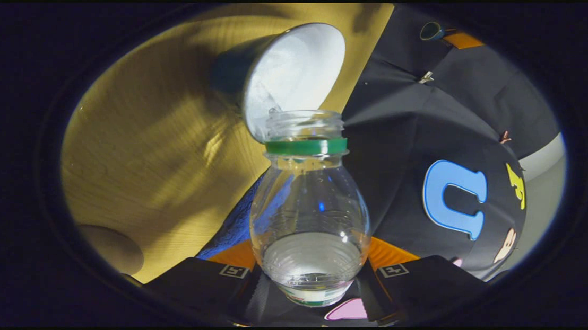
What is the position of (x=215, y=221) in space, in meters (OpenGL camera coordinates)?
(-0.101, -0.076, -0.170)

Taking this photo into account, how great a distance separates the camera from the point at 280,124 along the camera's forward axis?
7.4 cm

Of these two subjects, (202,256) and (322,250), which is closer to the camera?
(322,250)

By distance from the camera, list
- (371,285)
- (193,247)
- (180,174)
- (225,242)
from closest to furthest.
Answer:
(371,285), (180,174), (193,247), (225,242)

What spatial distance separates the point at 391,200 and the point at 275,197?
0.395 meters

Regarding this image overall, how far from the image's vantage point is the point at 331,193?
0.073m

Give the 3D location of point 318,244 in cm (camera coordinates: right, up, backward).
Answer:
(1.1, -4.3, -6.7)

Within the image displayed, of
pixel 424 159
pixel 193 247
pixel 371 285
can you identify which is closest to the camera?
pixel 371 285

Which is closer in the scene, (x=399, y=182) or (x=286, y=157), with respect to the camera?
(x=286, y=157)

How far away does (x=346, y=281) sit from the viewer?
67 millimetres

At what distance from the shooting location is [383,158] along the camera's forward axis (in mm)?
439

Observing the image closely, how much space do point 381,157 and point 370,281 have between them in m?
0.461

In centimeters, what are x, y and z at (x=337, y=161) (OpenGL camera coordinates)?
(2.1, 0.2, -7.6)

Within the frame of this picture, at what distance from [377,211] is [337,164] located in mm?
360

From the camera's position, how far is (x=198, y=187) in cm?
12.6

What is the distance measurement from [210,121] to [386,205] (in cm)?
42.0

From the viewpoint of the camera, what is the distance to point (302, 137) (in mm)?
72

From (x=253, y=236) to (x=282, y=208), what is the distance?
0.029 m

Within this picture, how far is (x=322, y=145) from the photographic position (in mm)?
69

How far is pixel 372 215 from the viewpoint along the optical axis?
1.147 ft

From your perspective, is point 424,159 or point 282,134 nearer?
point 282,134

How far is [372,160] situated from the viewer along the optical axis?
0.458 meters

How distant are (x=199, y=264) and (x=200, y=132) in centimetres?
10.1
